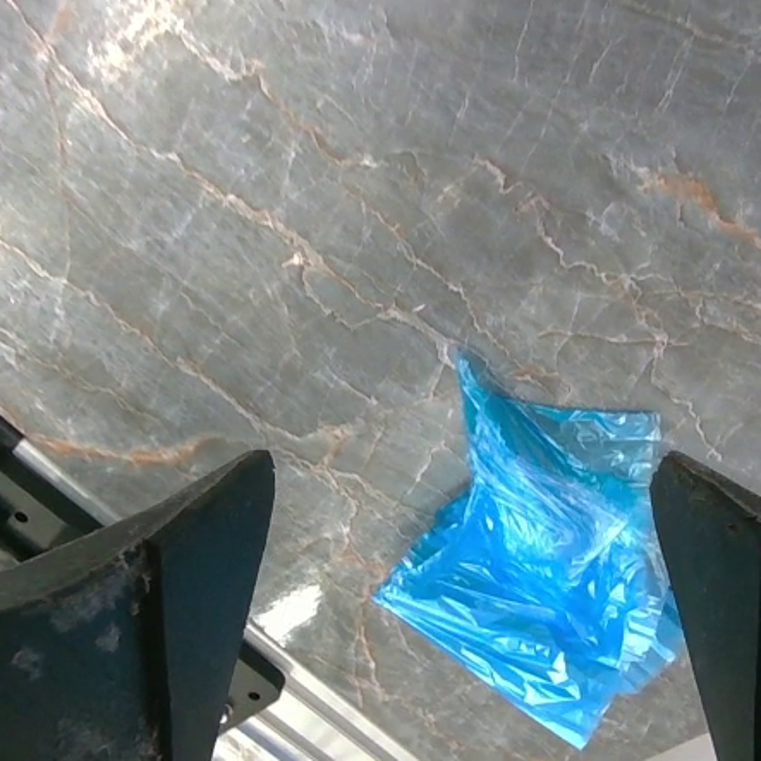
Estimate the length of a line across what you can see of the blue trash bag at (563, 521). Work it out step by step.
Physical size: about 13.0 cm
Edges: (503, 693), (602, 411)
Size in the image = sqrt((602 - 503)^2 + (693 - 411)^2) = 299 px
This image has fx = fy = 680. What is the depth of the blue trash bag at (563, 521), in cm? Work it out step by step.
Depth = focal length * physical size / size in the image = 680 * 13.0 / 299 = 29.6 cm
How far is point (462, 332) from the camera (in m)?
0.254
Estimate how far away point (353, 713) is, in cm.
35.4
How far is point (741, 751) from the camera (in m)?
0.105
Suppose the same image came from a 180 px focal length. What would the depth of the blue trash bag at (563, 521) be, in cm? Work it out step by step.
Depth = focal length * physical size / size in the image = 180 * 13.0 / 299 = 7.8 cm
